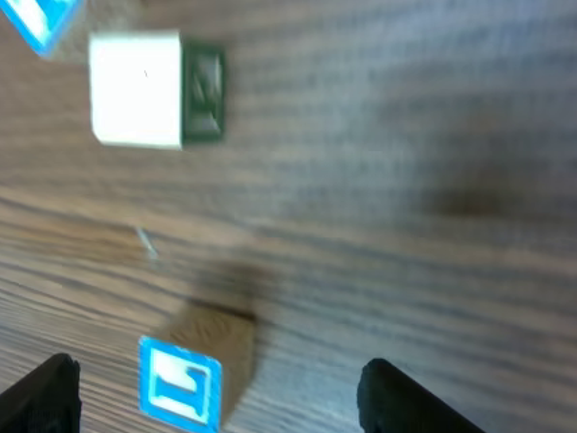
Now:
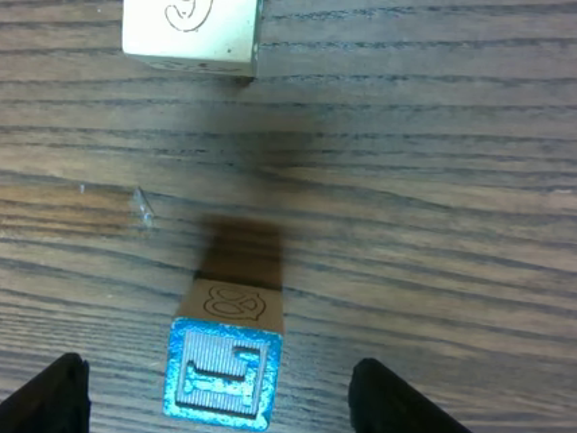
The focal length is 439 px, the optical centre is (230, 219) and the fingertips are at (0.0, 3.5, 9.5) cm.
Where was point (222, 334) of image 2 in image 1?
[178, 356]
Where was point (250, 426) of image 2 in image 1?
out of view
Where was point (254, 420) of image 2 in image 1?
[206, 428]
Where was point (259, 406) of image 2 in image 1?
[208, 417]
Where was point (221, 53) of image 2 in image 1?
[160, 140]
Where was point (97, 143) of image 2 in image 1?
[115, 194]
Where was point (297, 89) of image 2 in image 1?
[257, 151]
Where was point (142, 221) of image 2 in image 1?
[147, 255]
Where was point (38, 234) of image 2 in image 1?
[81, 260]
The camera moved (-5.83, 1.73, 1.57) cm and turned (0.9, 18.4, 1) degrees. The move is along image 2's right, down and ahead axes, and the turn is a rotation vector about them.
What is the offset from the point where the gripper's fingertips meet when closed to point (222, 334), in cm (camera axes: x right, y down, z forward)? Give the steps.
Match in image 1: (178, 356)
Lens distortion: small
Without the rotation = (178, 356) rotated by (-0.9, -18.4, -1) degrees = (26, 380)
Parallax in x = 26 - 222 = -196 px
Pixels from centre = 26 - 230 = -204 px
Depth = (focal length · move right - pixels from centre · move ahead) / parallax = (439 · (-5.83) - (-204) · 1.57) / (-196) = (-2559.37 - (-320.28)) / (-196) = -2239.09 / (-196) = 11.4 cm
Right of the camera = (x - centre x) · depth / focal length = (222 - 230) · 11.4 / 439 = -0.2 cm
Down from the camera = (y - centre y) · depth / focal length = (334 - 219) · 11.4 / 439 = 3.0 cm
Offset = (right, down, depth) - fingertips = (-0.2, 3.0, 11.4) - (0.0, 3.5, 9.5) = (-0.2, -0.5, 1.9) cm
Would the fingertips close on that exact spot? no
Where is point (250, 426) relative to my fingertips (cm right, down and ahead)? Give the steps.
Match in image 1: out of view, so can't triangulate
Depth ≈ 11.8 cm
Right of the camera = (x - centre x) · depth / focal length = (250 - 230) · 11.8 / 439 = 0.5 cm
Down from the camera = (y - centre y) · depth / focal length = (426 - 219) · 11.8 / 439 = 5.6 cm
Offset = (right, down, depth) - fingertips = (0.5, 5.6, 11.8) - (0.0, 3.5, 9.5) = (0.5, 2.1, 2.3) cm
Would the fingertips close on that exact spot? no
